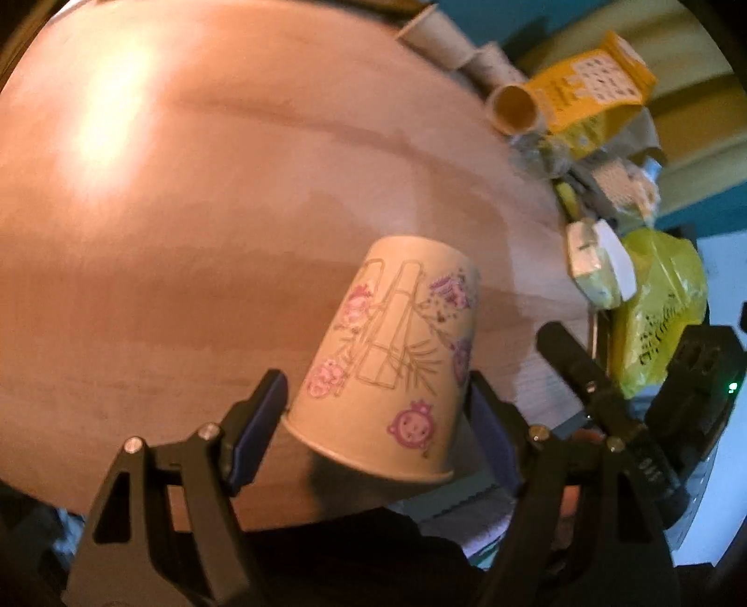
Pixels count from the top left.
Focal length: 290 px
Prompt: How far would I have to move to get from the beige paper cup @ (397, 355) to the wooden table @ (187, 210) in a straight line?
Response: 12.4 cm

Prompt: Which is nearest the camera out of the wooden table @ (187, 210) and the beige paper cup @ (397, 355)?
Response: the beige paper cup

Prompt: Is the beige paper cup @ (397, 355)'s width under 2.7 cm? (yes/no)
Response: no

